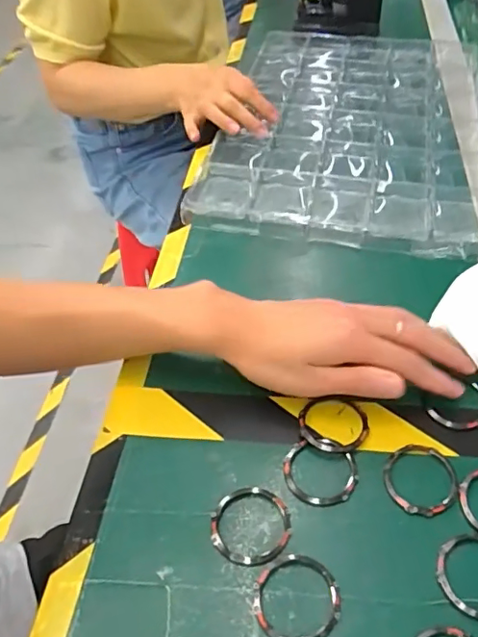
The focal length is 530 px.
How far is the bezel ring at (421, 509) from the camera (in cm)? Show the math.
Edges: (383, 481), (458, 481)
True size ≈ 4.9 cm
Apparent size = 458 − 383 = 75 px
Distance = focal length × true size ÷ apparent size = 530 × 4.9 ÷ 75 = 34.6 cm
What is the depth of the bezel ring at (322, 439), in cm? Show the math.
Edges: (298, 426), (369, 426)
True size ≈ 4.9 cm
Apparent size = 369 − 298 = 71 px
Distance = focal length × true size ÷ apparent size = 530 × 4.9 ÷ 71 = 36.6 cm
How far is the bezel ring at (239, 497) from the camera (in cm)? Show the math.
Edges: (250, 486), (250, 567)
True size ≈ 4.9 cm
Apparent size = 567 − 486 = 81 px
Distance = focal length × true size ÷ apparent size = 530 × 4.9 ÷ 81 = 32.1 cm
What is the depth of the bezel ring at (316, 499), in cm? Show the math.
Edges: (282, 471), (357, 471)
True size ≈ 4.9 cm
Apparent size = 357 − 282 = 75 px
Distance = focal length × true size ÷ apparent size = 530 × 4.9 ÷ 75 = 34.6 cm
